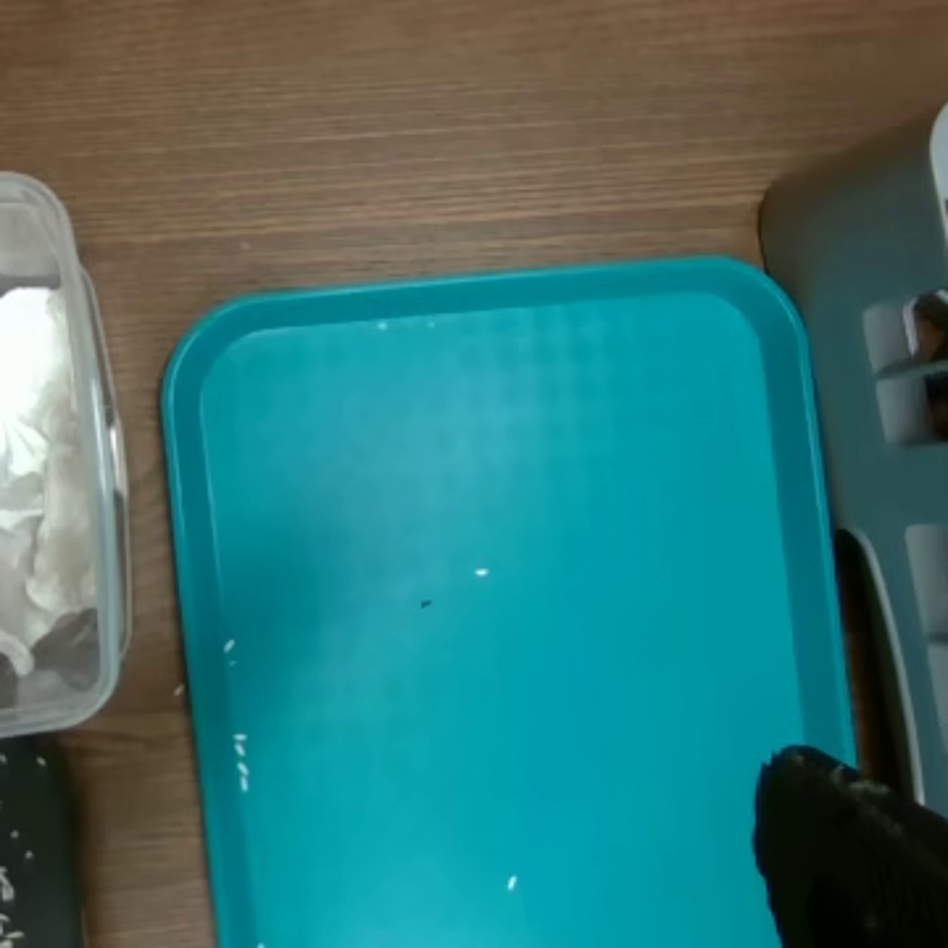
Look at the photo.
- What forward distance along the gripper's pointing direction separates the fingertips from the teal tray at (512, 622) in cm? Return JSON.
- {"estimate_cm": 25.7}
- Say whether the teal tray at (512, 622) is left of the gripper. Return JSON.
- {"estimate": false}
